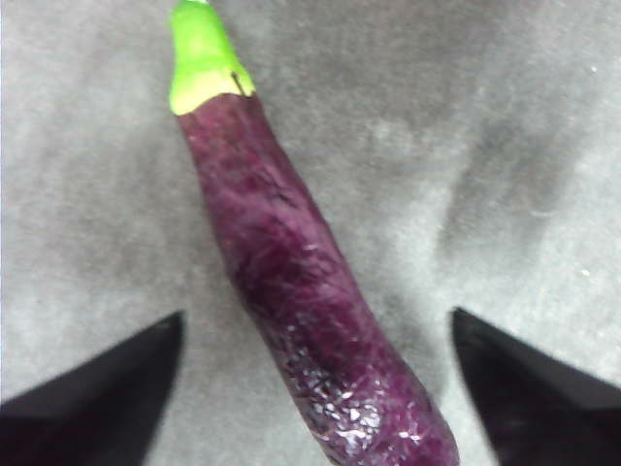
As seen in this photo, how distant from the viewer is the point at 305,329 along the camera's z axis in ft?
0.40

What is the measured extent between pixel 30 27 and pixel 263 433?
0.498 ft

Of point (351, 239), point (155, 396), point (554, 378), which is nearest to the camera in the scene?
point (554, 378)

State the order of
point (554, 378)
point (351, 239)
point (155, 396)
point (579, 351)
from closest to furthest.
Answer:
point (554, 378), point (155, 396), point (351, 239), point (579, 351)

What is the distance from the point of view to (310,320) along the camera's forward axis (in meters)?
0.12

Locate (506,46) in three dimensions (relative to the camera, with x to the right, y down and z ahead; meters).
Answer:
(0.068, -0.068, 0.160)

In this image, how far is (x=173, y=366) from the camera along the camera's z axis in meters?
0.12

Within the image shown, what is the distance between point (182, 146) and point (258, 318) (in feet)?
0.20

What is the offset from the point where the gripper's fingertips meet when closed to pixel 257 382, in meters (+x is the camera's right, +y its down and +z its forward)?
(-0.022, 0.026, 0.026)

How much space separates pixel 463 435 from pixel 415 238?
8.5cm

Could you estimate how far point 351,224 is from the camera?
157mm

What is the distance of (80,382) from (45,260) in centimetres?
6.6

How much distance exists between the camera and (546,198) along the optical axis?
0.17 m

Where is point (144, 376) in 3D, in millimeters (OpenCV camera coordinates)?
(-41, 34, 106)

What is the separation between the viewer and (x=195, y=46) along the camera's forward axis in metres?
0.12

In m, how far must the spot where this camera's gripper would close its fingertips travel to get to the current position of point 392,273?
0.04

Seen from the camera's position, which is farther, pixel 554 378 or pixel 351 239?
pixel 351 239

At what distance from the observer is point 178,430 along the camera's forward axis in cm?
15.5

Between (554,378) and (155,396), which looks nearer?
(554,378)

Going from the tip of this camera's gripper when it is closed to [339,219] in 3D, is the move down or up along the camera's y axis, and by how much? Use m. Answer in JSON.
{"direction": "up", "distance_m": 0.032}

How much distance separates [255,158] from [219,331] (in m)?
0.07

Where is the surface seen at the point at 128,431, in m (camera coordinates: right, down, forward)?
(-0.043, 0.045, 0.100)

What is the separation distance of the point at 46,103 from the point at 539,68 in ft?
0.55

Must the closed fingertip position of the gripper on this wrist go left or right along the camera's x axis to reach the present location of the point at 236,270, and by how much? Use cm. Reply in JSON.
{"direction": "left", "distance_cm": 2.3}

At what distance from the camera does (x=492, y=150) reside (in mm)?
164

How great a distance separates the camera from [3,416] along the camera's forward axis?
0.07 metres
